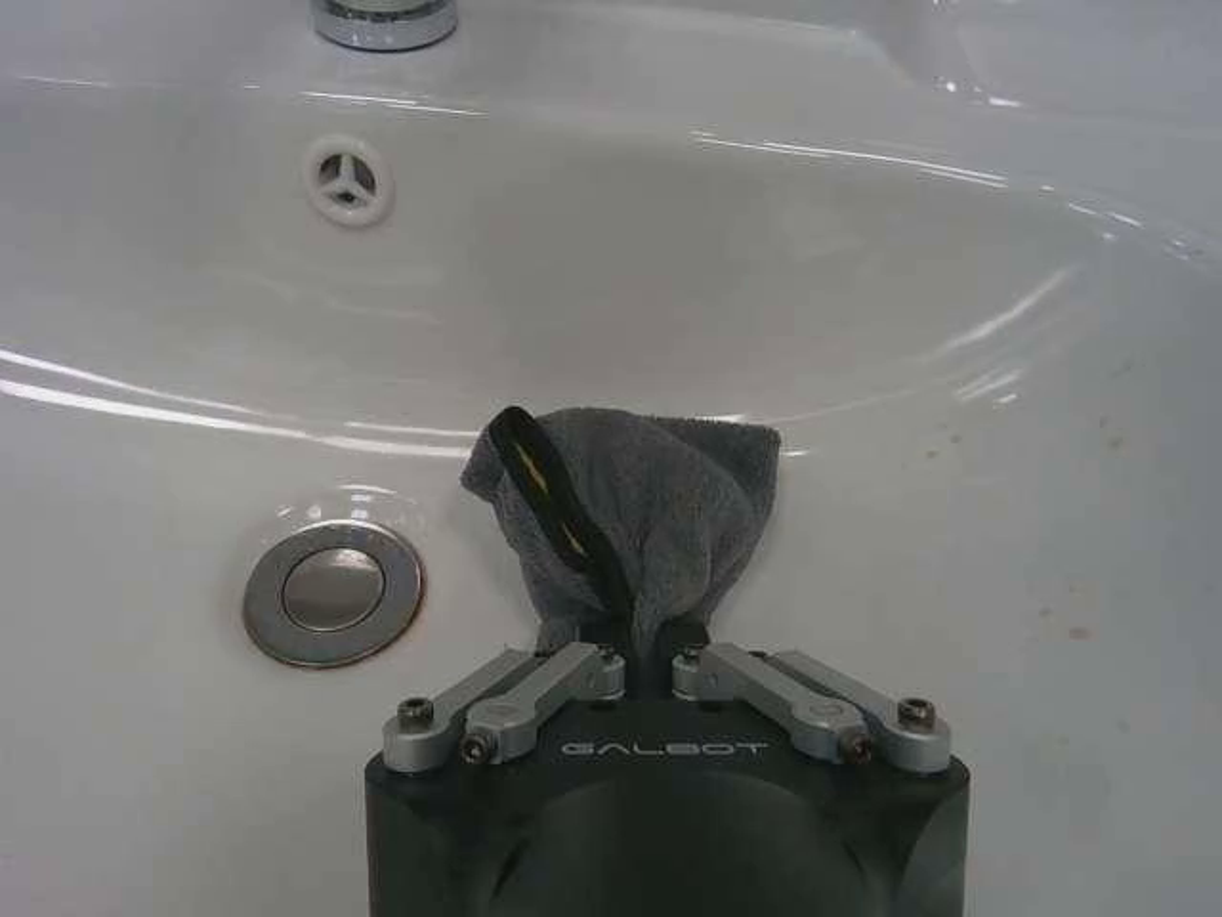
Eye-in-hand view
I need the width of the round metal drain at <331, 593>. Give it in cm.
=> 6.0 cm.
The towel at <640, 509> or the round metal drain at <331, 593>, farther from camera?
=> The round metal drain.
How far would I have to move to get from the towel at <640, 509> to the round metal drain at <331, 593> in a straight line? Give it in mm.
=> 125 mm.
